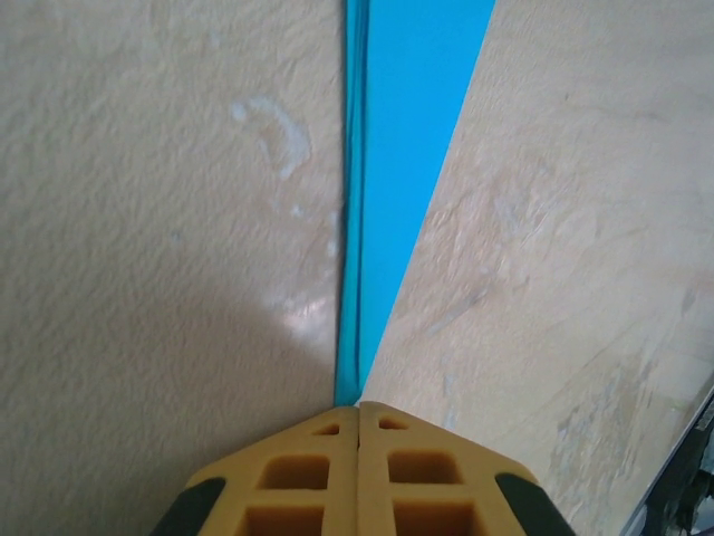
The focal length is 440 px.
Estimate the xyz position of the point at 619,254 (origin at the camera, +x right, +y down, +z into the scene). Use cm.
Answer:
(10.5, -0.4, 17.0)

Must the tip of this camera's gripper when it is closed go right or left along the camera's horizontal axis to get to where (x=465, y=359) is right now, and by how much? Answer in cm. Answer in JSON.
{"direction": "right", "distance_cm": 3.0}

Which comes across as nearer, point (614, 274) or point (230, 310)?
point (230, 310)

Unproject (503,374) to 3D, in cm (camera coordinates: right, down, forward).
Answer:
(4.6, 3.3, 13.2)

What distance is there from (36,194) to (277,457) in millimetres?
51

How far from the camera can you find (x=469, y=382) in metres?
0.120

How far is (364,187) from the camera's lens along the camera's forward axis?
0.082m

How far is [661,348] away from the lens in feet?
0.767

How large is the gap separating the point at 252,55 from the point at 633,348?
215mm

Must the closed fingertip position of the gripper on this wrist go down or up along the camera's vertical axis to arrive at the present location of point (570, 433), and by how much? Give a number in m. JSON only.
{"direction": "down", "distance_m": 0.035}

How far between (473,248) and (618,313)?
0.113 meters

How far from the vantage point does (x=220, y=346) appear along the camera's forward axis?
0.071m

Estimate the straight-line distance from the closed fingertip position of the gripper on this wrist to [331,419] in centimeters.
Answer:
1.3

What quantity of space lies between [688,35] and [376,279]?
176mm

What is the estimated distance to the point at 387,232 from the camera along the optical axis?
0.088 meters

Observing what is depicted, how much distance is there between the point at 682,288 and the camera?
235 mm

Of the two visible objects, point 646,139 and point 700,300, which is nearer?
point 646,139

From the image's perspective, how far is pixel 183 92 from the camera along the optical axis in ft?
0.197

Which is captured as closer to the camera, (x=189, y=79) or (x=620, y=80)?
(x=189, y=79)

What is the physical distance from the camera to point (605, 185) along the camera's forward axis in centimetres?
14.9

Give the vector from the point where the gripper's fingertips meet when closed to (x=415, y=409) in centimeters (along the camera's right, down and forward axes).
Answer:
(1.5, 0.1, 1.4)

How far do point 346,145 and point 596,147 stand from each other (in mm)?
102

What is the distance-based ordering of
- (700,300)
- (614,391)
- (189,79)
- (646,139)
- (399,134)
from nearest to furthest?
1. (189,79)
2. (399,134)
3. (646,139)
4. (614,391)
5. (700,300)

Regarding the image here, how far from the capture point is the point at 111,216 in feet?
0.189

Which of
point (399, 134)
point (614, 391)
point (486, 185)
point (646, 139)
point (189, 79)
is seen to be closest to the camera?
point (189, 79)

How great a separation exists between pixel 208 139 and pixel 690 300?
28.9 centimetres

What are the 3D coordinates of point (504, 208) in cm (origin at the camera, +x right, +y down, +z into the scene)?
(4.0, -1.5, 11.4)
